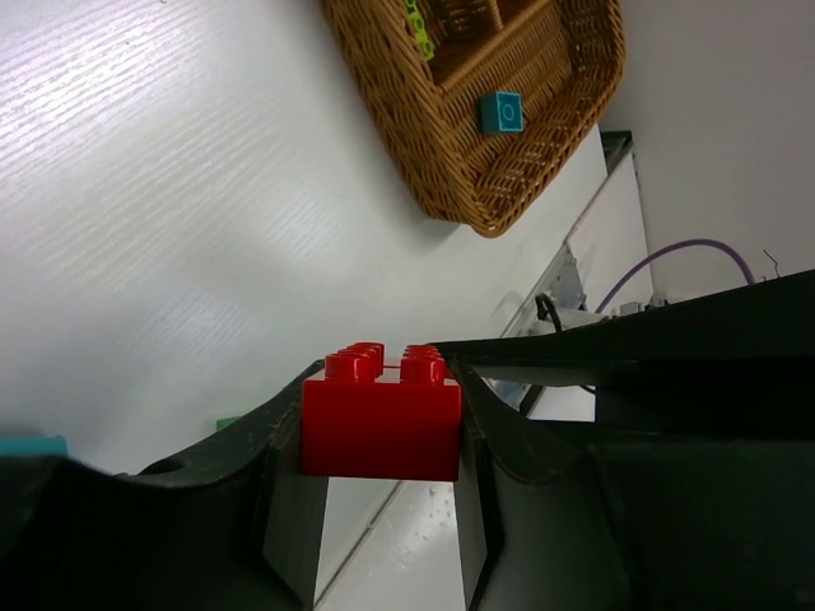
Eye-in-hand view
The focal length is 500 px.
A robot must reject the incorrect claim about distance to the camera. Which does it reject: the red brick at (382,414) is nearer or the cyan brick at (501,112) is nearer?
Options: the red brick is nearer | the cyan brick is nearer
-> the cyan brick is nearer
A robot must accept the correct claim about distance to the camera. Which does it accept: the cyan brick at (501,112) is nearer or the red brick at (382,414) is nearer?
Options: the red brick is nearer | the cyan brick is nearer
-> the red brick is nearer
